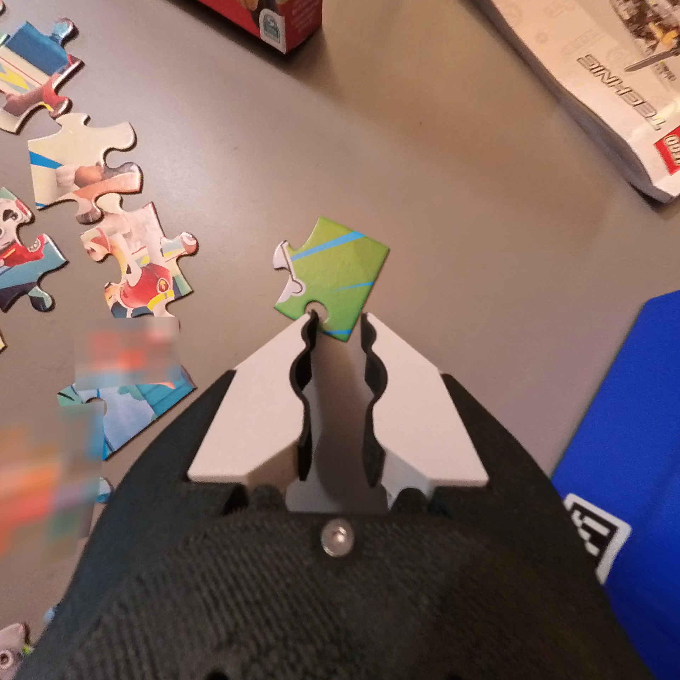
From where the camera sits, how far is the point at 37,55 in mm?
168

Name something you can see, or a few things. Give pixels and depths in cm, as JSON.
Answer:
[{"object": "blue bin", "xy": [625, 423], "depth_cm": 12.6}, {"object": "grey table", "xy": [441, 184], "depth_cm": 16.4}, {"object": "printed booklet", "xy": [588, 73], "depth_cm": 16.2}]

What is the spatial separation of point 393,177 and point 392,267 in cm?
5.3

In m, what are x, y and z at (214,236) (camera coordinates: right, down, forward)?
(-0.070, -0.058, 0.160)

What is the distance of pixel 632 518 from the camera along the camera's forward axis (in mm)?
103

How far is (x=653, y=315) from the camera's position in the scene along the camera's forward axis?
144 mm

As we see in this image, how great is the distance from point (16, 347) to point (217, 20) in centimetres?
22.1

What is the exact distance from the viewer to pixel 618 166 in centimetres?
16.5

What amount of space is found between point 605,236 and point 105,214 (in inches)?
11.10

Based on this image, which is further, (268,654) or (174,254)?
(174,254)

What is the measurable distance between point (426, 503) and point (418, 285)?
11.8cm

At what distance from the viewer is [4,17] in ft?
0.559

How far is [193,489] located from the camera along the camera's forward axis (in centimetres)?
6.1

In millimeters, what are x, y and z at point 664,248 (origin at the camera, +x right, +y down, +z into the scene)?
(182, -51, 160)

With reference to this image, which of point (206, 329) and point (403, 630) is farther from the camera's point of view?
point (206, 329)

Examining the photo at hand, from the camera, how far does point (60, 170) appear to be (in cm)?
16.2

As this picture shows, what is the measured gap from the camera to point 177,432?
0.073m

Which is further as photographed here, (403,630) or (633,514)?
(633,514)
